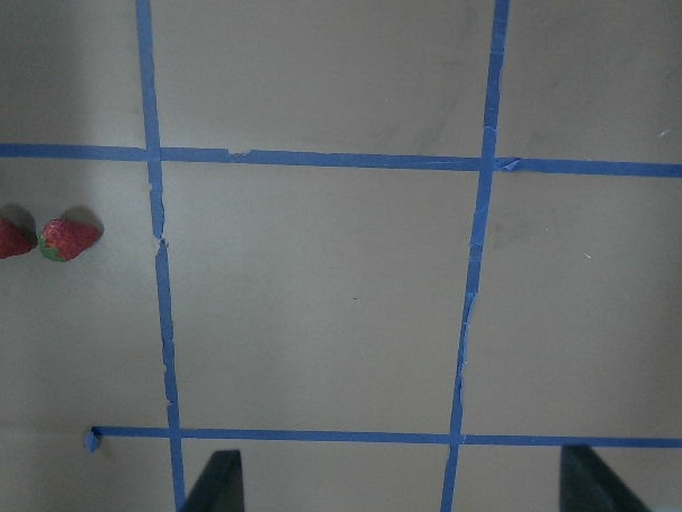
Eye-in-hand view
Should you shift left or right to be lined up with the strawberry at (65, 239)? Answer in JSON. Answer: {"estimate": "left"}
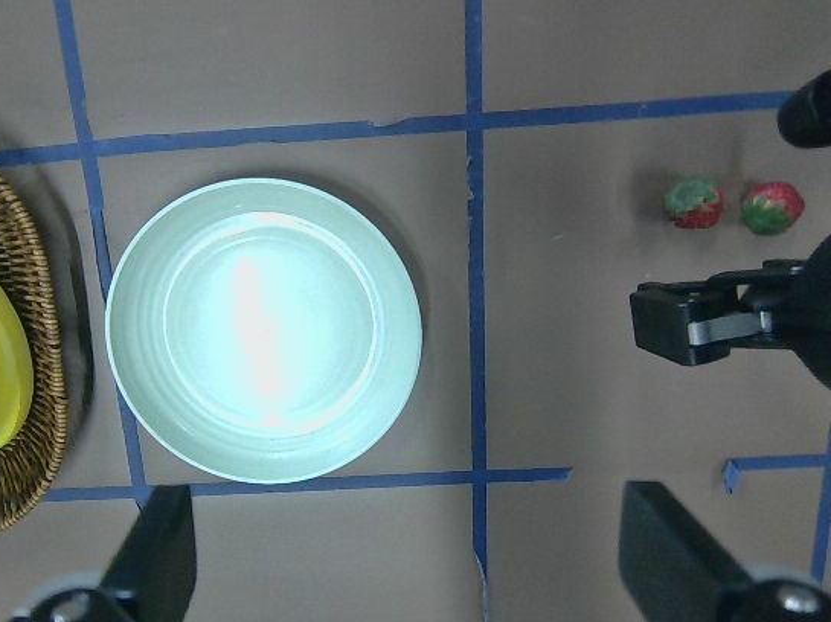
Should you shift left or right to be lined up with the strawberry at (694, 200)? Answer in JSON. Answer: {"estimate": "right"}
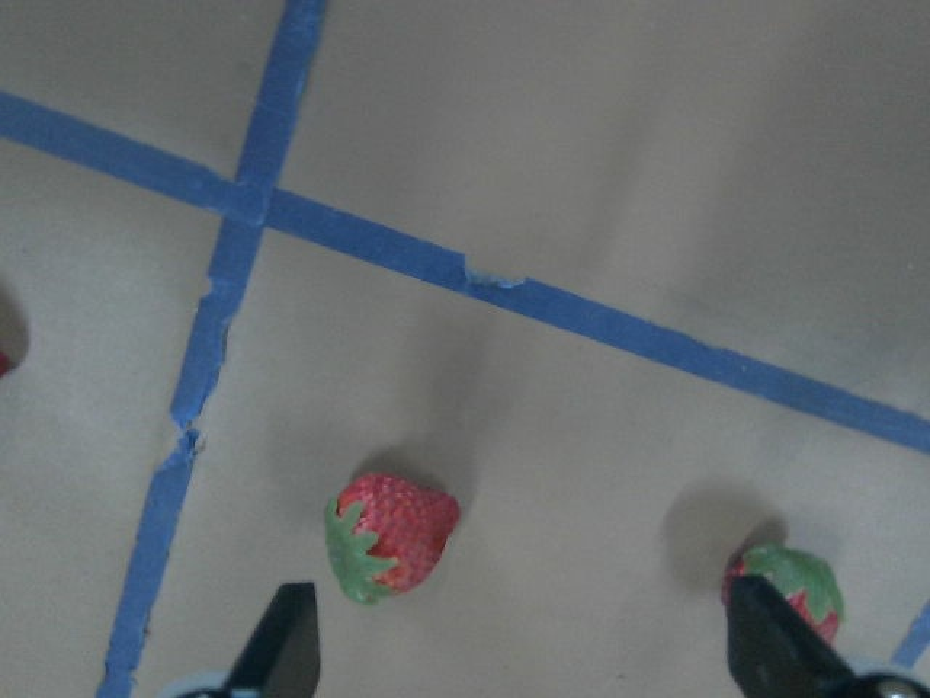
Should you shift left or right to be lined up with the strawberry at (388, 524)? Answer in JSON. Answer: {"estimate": "left"}
